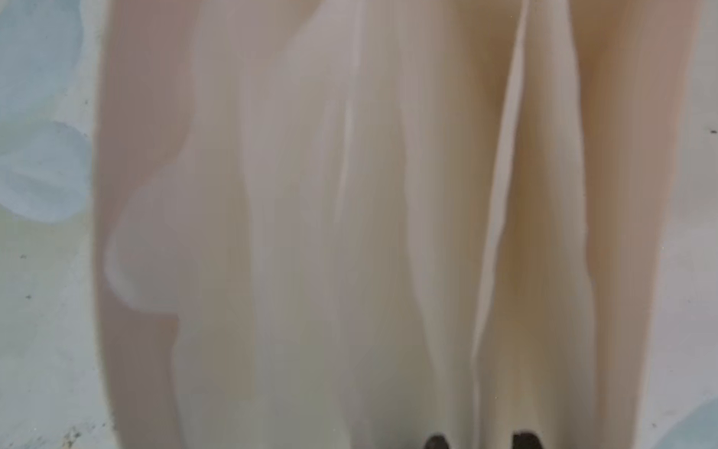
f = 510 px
Operator: please estimate depth for the surface at (43, 443)
Measure in inches.
Robot: 7.5 inches
Operator: In three-dimensional space, how far apart are the surface at (671, 327) and the surface at (706, 67)? Measure in inches.
Robot: 3.4 inches
Operator: Which is the more faraway one, the surface at (671, 327) or the surface at (31, 293)?
Robot: The surface at (31, 293)
Operator: In three-dimensional space, how far apart are the surface at (31, 293) and the surface at (43, 443)? Measure in inches.
Robot: 1.7 inches
